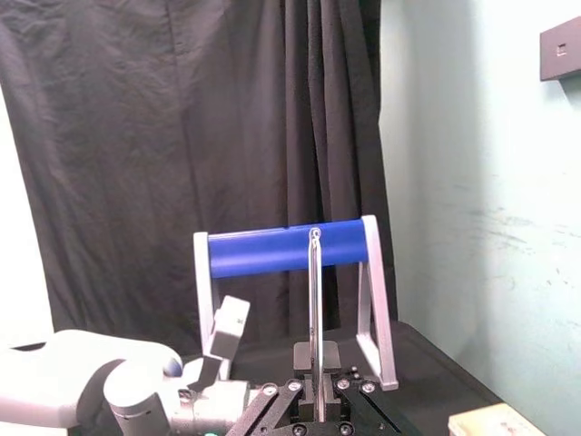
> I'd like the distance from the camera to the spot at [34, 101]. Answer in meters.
1.306
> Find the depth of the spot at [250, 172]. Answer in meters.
1.229
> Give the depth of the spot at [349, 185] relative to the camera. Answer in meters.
0.921
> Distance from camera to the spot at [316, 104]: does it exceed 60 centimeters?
yep
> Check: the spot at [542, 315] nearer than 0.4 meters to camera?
nope
